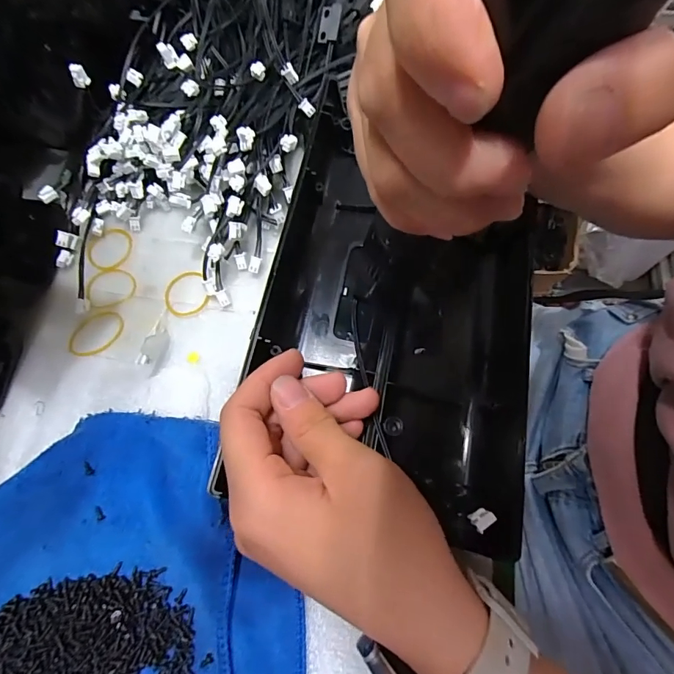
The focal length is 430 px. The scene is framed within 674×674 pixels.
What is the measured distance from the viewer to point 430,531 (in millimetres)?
155

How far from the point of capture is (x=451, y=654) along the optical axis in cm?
14.1

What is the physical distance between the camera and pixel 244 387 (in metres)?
0.184

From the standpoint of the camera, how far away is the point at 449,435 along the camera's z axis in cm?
22.6

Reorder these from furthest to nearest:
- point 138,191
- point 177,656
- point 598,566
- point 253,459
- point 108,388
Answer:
point 598,566 > point 138,191 > point 108,388 > point 177,656 > point 253,459

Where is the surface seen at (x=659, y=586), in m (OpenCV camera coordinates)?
(0.217, 0.168, 0.289)

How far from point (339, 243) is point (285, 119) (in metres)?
0.086

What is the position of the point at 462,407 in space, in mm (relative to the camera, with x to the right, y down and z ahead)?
(67, 38, 231)

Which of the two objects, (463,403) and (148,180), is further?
(148,180)

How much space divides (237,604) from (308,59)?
324mm

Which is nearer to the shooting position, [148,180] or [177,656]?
[177,656]

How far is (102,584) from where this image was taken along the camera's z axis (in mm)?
206

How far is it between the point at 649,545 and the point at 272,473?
285 mm

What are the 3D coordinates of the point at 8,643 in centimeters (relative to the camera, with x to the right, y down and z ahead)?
(-14.8, 13.8, 19.3)

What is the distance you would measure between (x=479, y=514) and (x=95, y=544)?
0.609 ft

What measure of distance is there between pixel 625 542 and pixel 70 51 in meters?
0.484

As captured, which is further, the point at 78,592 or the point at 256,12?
the point at 256,12

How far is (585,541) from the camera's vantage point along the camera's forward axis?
0.333 meters

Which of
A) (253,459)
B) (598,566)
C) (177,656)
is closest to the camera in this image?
(253,459)

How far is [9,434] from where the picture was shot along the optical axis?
242mm

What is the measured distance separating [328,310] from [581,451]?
0.238 m

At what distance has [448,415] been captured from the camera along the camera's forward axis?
229 mm

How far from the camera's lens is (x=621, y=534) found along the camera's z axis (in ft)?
1.000
